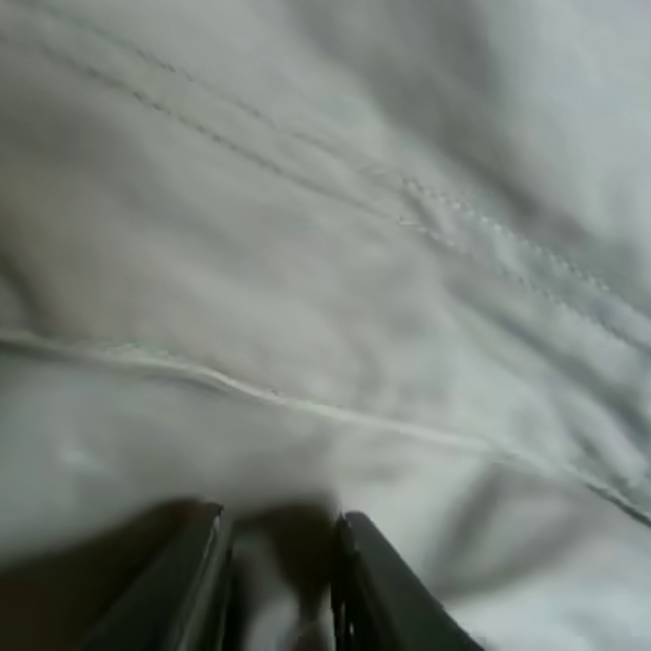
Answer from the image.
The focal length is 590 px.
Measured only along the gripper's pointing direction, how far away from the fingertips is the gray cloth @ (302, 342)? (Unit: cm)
It's 1.7cm.
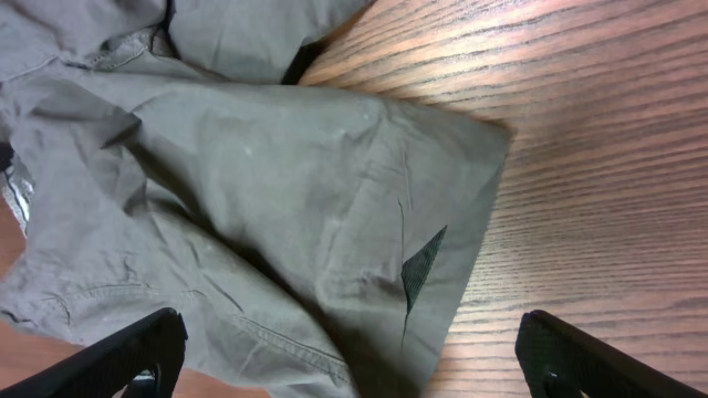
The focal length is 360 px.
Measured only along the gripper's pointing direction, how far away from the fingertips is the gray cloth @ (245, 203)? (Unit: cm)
It's 15.9cm.
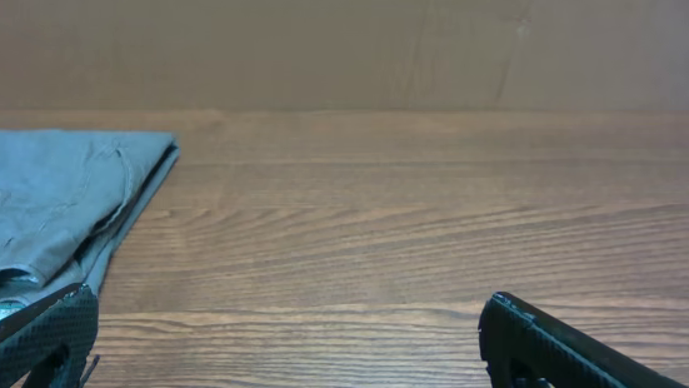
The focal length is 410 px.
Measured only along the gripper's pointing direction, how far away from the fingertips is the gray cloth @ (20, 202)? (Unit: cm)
It's 22.2cm.
